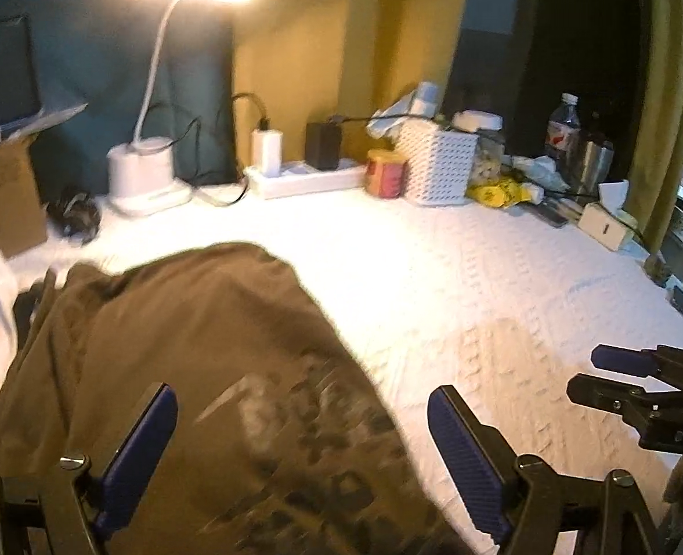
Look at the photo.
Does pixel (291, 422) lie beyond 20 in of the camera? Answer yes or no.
No.
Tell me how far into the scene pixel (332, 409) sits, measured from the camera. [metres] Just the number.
0.200
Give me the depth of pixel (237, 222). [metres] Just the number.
0.396
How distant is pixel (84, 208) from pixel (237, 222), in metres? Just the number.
0.190
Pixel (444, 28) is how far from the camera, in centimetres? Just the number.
41.4
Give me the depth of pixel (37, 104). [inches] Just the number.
9.2
